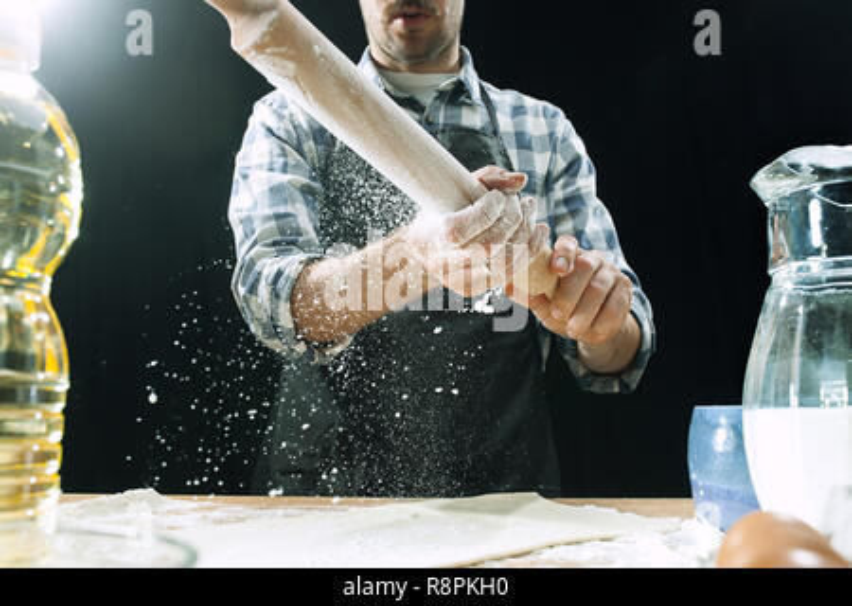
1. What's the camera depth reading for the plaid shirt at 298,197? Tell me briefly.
Roughly 1.29 m.
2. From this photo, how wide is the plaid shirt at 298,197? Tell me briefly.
Probably around 0.51 m.
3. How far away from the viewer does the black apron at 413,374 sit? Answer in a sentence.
It's roughly 1.30 m from the lens.
